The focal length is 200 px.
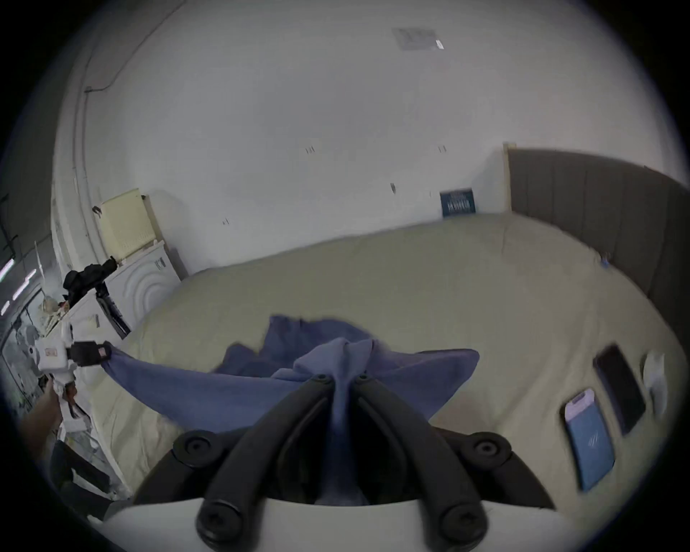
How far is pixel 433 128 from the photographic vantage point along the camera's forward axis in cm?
72.4

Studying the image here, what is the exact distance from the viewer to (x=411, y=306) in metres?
0.404

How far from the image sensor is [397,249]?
68.1 cm

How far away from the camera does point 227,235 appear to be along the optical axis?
3.694ft

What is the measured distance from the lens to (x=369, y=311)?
431 mm

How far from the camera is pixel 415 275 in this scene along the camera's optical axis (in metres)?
0.507

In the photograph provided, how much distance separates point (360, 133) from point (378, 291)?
29.69 inches

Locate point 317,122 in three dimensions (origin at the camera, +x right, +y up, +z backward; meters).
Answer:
(-0.128, 0.721, -0.779)

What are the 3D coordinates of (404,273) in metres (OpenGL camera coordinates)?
(0.157, 0.007, -0.530)

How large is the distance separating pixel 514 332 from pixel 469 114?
99.9cm

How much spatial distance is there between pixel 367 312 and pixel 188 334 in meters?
0.573

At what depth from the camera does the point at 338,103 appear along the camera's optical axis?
0.723 meters

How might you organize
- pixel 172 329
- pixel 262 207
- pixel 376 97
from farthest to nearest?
pixel 262 207, pixel 376 97, pixel 172 329

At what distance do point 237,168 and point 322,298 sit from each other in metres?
0.919

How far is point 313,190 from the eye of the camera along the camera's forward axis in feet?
3.105

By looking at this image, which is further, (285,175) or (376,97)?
(285,175)

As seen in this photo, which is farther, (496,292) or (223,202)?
(223,202)

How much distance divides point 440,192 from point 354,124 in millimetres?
521

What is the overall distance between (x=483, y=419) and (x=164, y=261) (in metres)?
1.770

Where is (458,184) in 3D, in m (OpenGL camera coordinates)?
(0.554, 0.446, -0.834)

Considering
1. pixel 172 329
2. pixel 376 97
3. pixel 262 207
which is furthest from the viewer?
pixel 262 207

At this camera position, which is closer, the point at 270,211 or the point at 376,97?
the point at 376,97

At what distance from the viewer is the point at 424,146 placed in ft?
2.550
